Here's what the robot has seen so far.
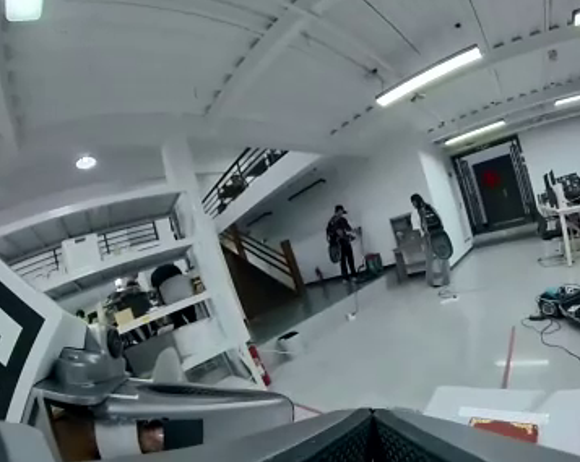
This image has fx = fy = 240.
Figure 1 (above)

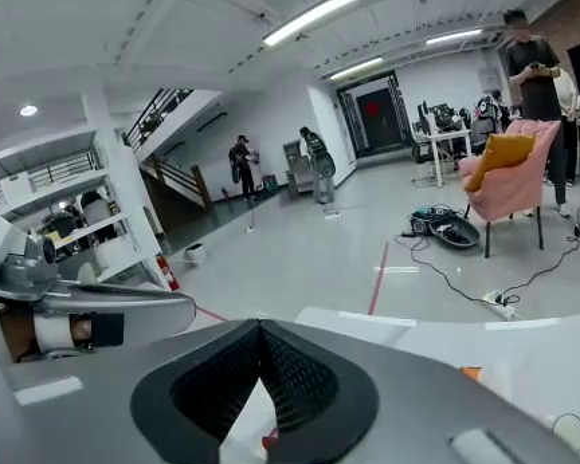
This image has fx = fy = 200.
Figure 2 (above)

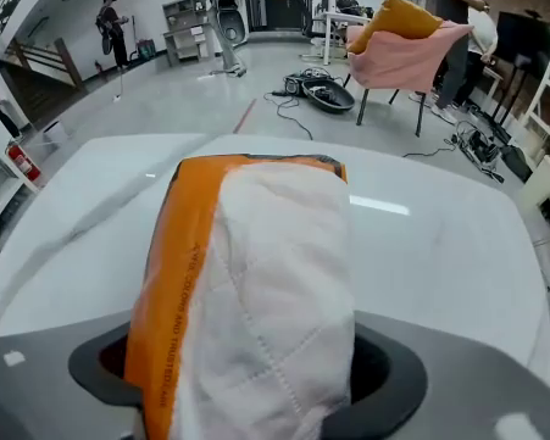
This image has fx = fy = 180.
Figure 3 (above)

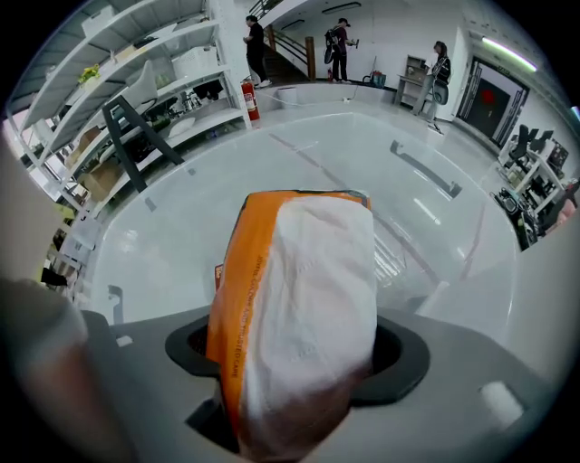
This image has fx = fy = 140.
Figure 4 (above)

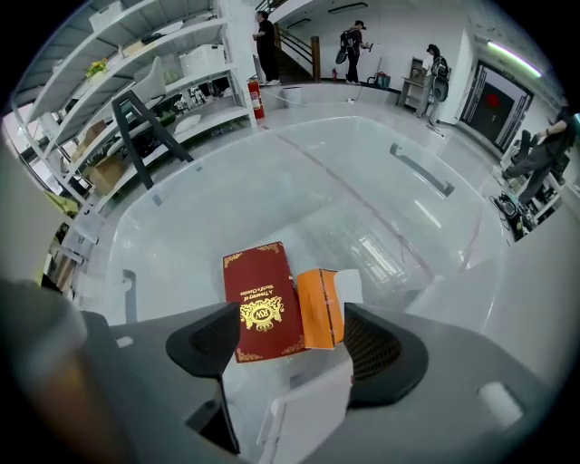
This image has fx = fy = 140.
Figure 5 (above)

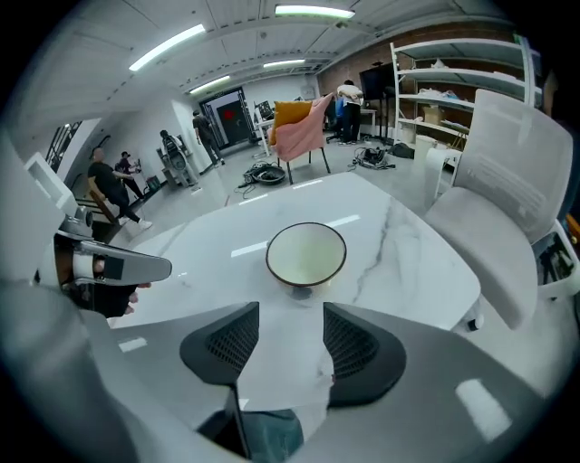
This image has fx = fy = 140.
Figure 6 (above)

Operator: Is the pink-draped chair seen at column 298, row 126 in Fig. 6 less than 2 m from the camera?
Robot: yes
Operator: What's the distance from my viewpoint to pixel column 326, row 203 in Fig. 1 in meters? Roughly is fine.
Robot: 5.6 m
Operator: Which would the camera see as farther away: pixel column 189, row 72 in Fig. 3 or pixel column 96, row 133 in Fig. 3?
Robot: pixel column 189, row 72 in Fig. 3
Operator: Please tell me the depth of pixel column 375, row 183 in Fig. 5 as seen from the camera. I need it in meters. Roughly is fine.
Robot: 0.3 m
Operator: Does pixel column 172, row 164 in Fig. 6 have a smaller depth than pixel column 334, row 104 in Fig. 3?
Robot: no
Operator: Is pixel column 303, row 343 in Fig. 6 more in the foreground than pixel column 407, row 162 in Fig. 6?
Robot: yes
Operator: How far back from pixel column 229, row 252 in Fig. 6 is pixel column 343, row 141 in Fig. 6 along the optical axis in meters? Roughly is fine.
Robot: 2.2 m
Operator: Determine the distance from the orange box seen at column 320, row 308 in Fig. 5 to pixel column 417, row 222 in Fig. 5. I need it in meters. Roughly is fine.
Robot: 0.4 m
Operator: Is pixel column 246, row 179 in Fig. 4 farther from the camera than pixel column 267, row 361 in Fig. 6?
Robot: yes
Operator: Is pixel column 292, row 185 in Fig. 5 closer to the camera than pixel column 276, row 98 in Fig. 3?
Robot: yes
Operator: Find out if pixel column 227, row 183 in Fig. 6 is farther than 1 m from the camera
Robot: yes
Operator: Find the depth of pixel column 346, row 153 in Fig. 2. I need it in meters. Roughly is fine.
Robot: 5.5 m
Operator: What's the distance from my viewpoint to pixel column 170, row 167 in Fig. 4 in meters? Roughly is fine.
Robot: 0.9 m
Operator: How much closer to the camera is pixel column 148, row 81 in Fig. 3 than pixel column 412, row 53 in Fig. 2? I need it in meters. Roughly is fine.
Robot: 1.3 m
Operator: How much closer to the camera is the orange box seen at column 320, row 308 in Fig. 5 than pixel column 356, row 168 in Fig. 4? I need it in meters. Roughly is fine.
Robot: 0.1 m
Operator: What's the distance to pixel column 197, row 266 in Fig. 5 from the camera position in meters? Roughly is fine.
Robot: 0.4 m
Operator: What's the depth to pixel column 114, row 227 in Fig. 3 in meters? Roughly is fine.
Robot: 0.2 m
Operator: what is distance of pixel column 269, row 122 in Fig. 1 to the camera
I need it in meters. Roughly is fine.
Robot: 3.4 m
